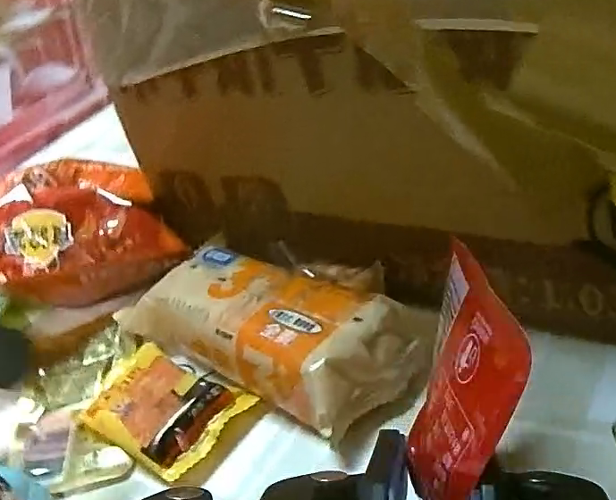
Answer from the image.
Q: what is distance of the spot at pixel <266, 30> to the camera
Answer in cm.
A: 21.0 cm
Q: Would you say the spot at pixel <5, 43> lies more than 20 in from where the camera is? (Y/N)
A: Y
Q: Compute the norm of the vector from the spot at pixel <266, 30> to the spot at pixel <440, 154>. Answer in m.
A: 0.070 m
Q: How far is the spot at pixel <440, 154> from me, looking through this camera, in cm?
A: 19.9 cm
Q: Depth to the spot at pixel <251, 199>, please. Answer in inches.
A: 10.6 in
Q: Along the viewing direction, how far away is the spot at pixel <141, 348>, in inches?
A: 10.5 in
